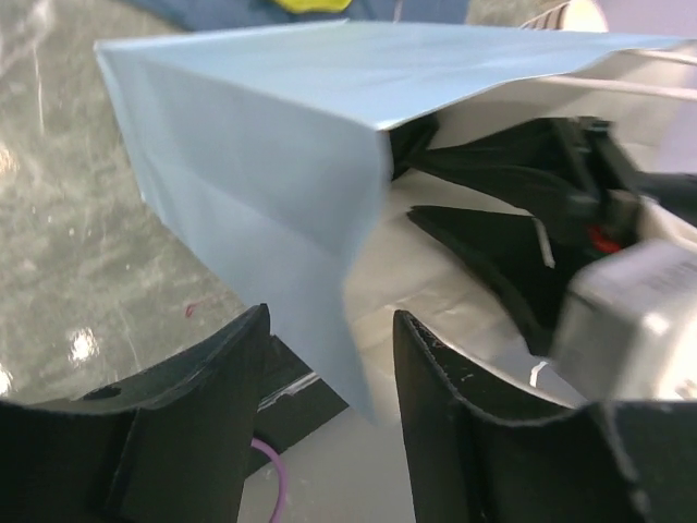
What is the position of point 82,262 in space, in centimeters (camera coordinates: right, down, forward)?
(-19.3, -0.2, 30.8)

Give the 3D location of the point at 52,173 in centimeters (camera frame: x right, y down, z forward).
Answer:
(-20.6, -6.3, 29.5)

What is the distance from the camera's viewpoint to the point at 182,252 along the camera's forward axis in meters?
0.35

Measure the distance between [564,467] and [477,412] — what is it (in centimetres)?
2.4

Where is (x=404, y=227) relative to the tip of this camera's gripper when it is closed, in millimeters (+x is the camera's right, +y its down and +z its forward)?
(42, -41, 121)

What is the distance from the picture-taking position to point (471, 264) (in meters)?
0.23

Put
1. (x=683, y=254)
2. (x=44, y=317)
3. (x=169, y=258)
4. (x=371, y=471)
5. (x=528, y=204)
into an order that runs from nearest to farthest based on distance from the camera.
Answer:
1. (x=683, y=254)
2. (x=528, y=204)
3. (x=44, y=317)
4. (x=169, y=258)
5. (x=371, y=471)

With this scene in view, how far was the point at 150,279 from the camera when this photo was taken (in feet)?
1.10

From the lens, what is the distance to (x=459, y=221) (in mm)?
250

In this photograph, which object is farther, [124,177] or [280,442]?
[280,442]

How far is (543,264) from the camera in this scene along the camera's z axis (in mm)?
214

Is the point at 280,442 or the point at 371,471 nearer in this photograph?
the point at 280,442

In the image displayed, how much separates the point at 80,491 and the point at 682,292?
136 millimetres

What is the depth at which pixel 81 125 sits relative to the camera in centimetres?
30.3

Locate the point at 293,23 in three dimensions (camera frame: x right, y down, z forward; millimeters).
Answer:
(-49, -219, 385)

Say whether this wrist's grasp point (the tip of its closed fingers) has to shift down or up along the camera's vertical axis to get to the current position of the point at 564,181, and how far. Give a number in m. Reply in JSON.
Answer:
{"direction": "up", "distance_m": 0.050}

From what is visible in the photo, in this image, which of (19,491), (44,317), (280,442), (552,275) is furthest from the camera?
(280,442)

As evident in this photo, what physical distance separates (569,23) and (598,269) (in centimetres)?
39.6

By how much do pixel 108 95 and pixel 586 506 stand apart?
366mm

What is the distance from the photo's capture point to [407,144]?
11.30 inches

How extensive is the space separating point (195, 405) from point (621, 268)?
11.7 cm

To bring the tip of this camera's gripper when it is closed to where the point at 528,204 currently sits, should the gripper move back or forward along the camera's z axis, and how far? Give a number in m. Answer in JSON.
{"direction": "forward", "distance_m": 0.032}

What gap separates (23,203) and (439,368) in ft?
1.04

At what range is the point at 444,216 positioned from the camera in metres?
0.26

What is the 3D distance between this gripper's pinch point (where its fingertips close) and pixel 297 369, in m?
0.28

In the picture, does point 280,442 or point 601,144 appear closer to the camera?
point 601,144

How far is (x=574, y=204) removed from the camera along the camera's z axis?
0.15 metres
